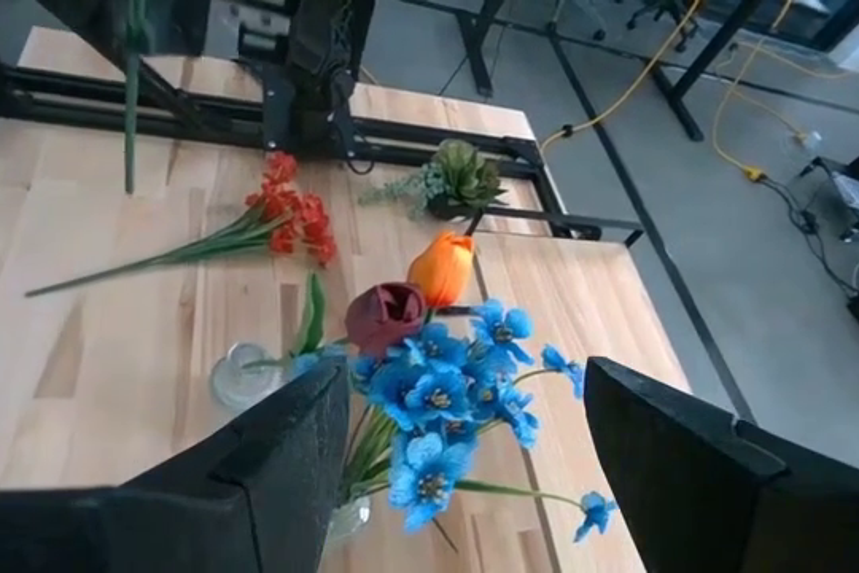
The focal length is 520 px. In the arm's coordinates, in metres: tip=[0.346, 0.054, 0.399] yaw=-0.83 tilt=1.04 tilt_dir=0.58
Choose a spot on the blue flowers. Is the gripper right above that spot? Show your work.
Blue flowers: pixel (447, 398)
Going straight down, the gripper lands at: (389, 494)
Offset right in the image ≈ 0.026 m
Offset up in the image ≈ 0.046 m
Image right, in the arm's axes = (cos(yaw), sin(yaw)) = (cos(-0.83), sin(-0.83)) = (0.675, -0.738)
Image up, in the arm's axes = (-sin(yaw), cos(yaw)) = (0.738, 0.675)
Move = offset right × image right + offset up × image up = 0.026 × (0.675, -0.738) + 0.046 × (0.738, 0.675) = (0.051, 0.012) m
Target = tip + move = (0.346, 0.054) + (0.051, 0.012) = (0.397, 0.066) m
Distance to move = √(0.051² + 0.012²) = 0.052 m
Lined up (within 0.02 m)? 0.052 ≥ 0.02, so no
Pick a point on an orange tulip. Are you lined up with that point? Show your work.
Orange tulip: pixel (443, 268)
Going straight down, the gripper lands at: (389, 494)
Offset right in the image ≈ 0.027 m
Offset up in the image ≈ 0.126 m
Image right, in the arm's axes = (cos(yaw), sin(yaw)) = (cos(-0.83), sin(-0.83)) = (0.675, -0.738)
Image up, in the arm's axes = (-sin(yaw), cos(yaw)) = (0.738, 0.675)
Move = offset right × image right + offset up × image up = 0.027 × (0.675, -0.738) + 0.126 × (0.738, 0.675) = (0.111, 0.065) m
Target = tip + move = (0.346, 0.054) + (0.111, 0.065) = (0.457, 0.119) m
Distance to move = √(0.111² + 0.065²) = 0.129 m
Lined up (within 0.02 m)? 0.129 ≥ 0.02, so no
